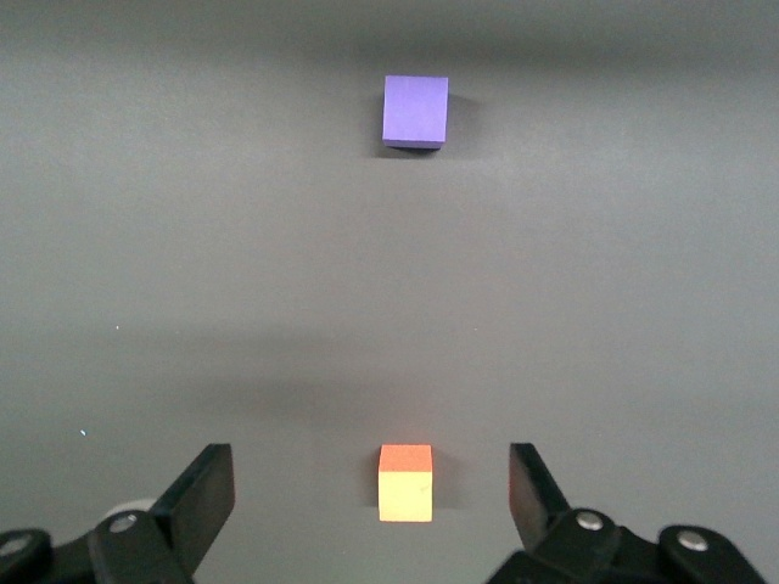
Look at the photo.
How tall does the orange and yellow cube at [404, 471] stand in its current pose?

5.8 cm

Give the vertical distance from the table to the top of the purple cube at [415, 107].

5.8 cm

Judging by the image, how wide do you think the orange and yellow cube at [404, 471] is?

5.8 cm

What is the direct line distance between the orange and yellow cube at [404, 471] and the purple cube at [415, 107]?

38.4 cm

